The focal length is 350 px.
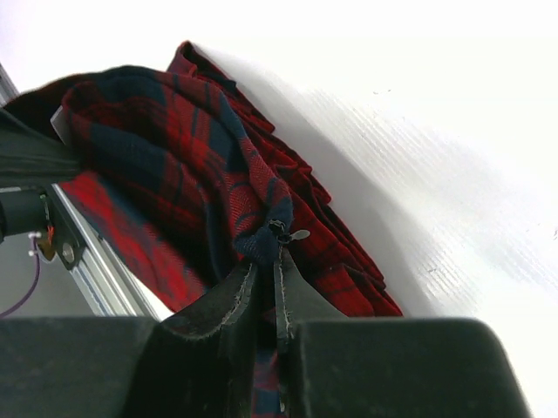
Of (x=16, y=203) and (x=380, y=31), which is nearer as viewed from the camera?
(x=380, y=31)

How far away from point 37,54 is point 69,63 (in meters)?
0.084

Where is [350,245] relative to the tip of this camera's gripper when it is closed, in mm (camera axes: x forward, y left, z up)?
(79, -54, -5)

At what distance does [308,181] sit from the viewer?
234mm

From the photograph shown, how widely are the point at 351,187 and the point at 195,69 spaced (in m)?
0.153

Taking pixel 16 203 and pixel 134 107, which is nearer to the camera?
pixel 134 107

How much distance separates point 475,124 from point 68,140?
0.714 ft

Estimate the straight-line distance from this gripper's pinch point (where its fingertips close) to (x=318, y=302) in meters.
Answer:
0.067

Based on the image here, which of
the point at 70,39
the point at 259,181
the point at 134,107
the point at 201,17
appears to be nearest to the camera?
the point at 259,181

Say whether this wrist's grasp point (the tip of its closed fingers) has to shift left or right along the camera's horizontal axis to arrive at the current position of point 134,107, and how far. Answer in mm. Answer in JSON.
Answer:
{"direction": "left", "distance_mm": 73}

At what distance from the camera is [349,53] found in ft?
0.714

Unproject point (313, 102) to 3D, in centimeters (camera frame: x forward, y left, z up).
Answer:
(23.8, -2.5, 7.6)

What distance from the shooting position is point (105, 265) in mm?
456

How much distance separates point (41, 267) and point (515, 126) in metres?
0.684

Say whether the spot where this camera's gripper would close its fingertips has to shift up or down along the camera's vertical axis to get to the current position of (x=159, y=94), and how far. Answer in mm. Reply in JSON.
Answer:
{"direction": "up", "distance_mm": 81}

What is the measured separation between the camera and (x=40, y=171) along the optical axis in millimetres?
160

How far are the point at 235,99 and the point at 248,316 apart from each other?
8.38 inches

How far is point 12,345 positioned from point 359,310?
7.80 inches

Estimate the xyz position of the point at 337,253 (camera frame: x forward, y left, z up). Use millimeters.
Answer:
(218, -38, -29)

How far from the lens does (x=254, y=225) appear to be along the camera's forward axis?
5.48 inches

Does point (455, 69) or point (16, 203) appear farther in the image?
point (16, 203)

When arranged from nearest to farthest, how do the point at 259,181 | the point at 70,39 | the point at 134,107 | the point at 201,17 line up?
the point at 259,181 → the point at 134,107 → the point at 201,17 → the point at 70,39

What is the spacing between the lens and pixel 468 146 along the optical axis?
0.622 feet

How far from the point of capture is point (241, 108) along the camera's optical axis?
254mm

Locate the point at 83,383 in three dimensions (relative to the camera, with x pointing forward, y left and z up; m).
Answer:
(0.028, 0.016, -0.015)

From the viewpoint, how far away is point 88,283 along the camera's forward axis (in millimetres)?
490

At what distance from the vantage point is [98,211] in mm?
190
